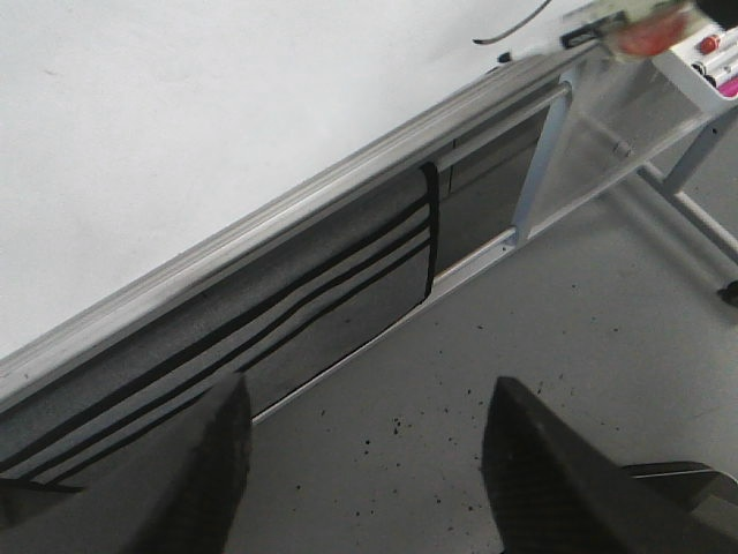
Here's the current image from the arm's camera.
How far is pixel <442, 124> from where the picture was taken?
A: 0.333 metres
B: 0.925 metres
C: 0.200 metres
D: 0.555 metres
A
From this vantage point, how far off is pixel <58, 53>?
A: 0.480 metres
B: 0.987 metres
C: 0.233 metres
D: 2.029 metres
C
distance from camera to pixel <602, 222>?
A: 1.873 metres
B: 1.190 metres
B
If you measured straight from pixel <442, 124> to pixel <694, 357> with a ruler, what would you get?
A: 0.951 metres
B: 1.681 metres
A
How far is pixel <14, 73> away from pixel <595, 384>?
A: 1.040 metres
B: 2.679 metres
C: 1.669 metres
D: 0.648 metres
A
